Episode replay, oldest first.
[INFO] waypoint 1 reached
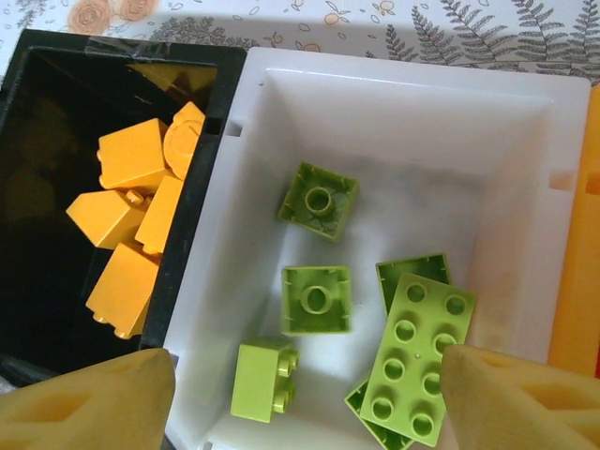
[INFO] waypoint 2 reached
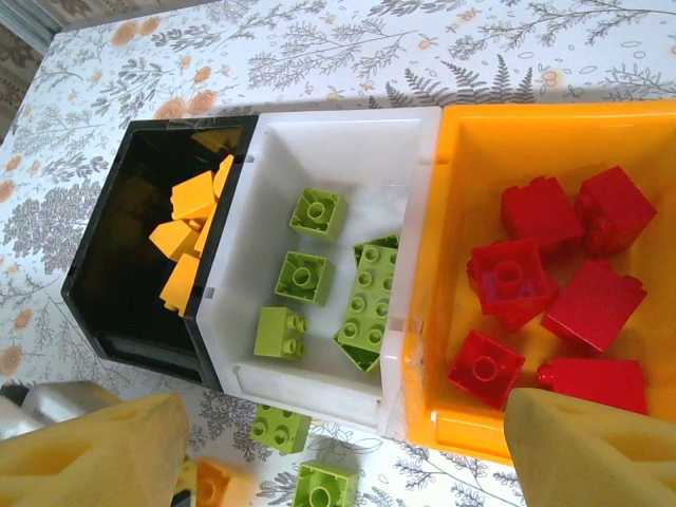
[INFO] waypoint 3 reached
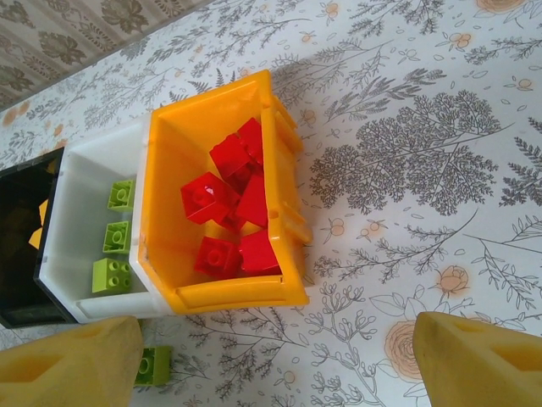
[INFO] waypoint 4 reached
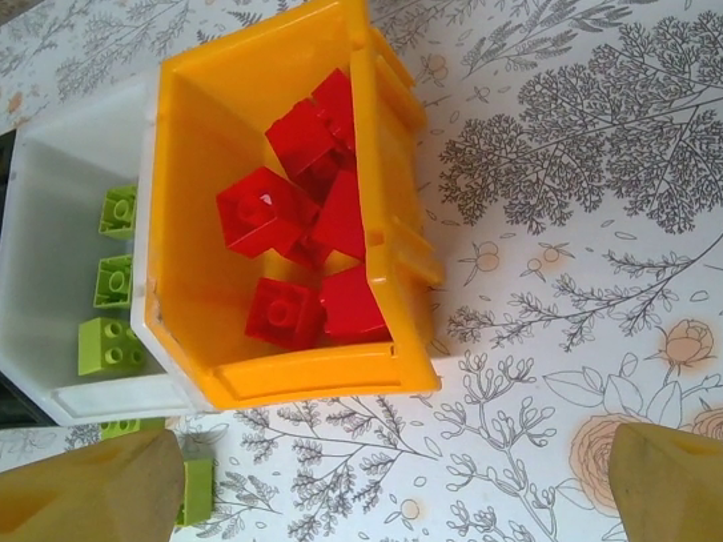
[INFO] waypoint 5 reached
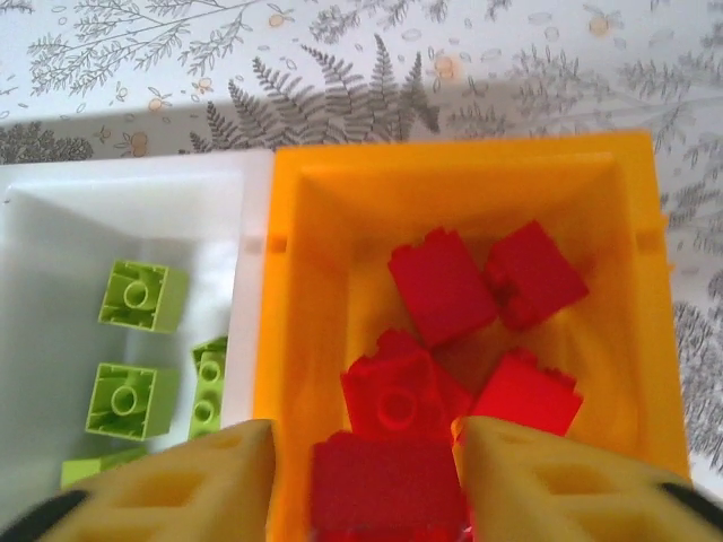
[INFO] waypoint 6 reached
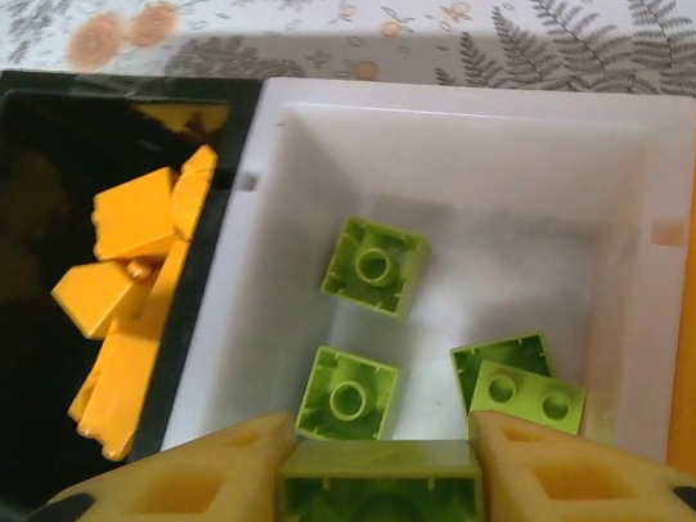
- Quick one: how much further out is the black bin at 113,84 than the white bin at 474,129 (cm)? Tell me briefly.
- The black bin at 113,84 sits 4.3 centimeters further back.
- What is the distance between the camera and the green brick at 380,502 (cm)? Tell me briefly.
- Looks like 7.8 centimeters.
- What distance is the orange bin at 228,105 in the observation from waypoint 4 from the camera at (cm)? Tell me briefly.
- Its depth is about 29.3 centimeters.
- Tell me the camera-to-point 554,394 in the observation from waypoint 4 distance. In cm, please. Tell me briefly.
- Somewhere near 22.7 centimeters.
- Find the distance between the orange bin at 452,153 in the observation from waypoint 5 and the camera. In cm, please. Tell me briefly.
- It's about 14.1 centimeters away.
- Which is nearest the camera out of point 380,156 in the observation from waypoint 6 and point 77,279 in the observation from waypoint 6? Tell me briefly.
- Point 380,156 in the observation from waypoint 6 is the nearer one.
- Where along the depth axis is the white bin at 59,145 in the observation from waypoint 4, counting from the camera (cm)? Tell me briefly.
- Close to 33.3 centimeters.
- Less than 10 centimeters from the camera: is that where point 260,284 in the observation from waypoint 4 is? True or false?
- false
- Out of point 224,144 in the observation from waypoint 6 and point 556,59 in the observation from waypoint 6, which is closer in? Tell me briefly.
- Pretty sure it's point 224,144 in the observation from waypoint 6.
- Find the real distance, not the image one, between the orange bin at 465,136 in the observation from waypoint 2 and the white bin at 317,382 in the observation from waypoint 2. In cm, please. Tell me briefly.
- Best guess: 16.1 centimeters.
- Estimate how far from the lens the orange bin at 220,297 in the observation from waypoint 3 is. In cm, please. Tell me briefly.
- Its depth is about 26.2 centimeters.
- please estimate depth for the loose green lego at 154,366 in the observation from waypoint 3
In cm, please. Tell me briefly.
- Estimated at 28.9 centimeters.
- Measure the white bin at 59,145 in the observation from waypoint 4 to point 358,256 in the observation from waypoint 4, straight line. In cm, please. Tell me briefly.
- Around 21.9 centimeters, point to point.
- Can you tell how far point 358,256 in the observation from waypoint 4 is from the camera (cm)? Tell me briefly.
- Estimated at 25.0 centimeters.
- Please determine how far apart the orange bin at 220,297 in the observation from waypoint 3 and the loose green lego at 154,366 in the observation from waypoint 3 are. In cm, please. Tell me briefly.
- Close to 9.8 centimeters.
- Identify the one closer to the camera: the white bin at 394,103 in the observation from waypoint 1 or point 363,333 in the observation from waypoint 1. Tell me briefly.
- Pretty sure it's the white bin at 394,103 in the observation from waypoint 1.
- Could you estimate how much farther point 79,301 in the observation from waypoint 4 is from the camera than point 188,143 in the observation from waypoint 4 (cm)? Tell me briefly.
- Point 79,301 in the observation from waypoint 4 sits 6.7 centimeters further back.
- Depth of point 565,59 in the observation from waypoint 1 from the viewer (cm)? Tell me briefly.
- Roughly 19.3 centimeters from the viewpoint.
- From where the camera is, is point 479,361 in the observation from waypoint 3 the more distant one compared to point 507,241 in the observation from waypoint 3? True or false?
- false
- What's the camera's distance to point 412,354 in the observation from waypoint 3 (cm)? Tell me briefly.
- Somewhere near 23.0 centimeters.
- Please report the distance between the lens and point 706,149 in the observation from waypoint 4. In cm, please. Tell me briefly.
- 21.7 centimeters or so.
